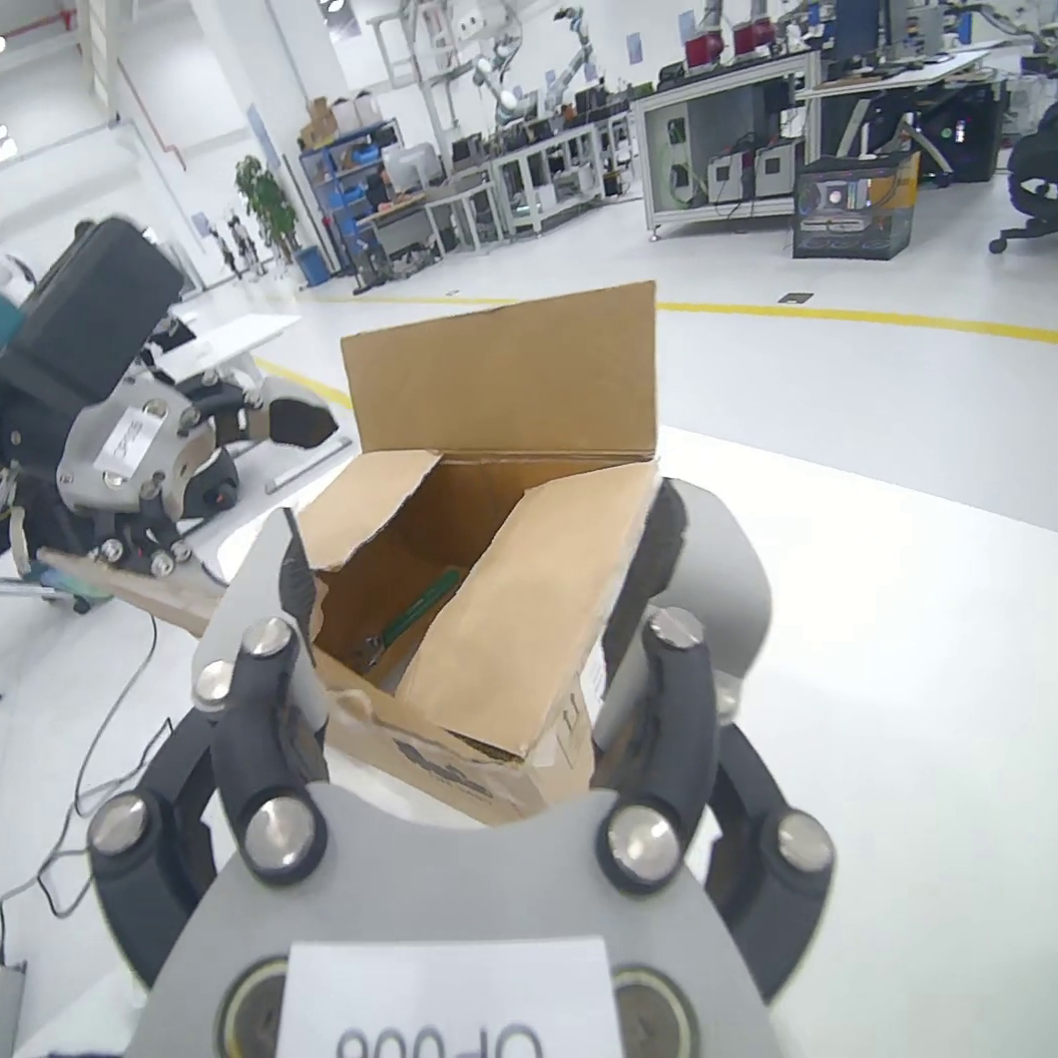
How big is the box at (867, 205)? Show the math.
Actual size ≈ 50.6 cm
Opposite edges: (795, 204), (912, 206)
Size in pixels = √((912 - 795)² + (206 - 204)²) = 117 px
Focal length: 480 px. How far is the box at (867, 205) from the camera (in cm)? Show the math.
Depth = focal length · actual size / size in pixels = 480 · 50.6 / 117 = 207.6 cm
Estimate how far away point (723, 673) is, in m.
0.085
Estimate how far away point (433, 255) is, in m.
5.378
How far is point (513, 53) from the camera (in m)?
4.604
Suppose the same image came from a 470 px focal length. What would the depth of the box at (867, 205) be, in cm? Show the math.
Depth = focal length · actual size / size in pixels = 470 · 50.6 / 117 = 203.3 cm
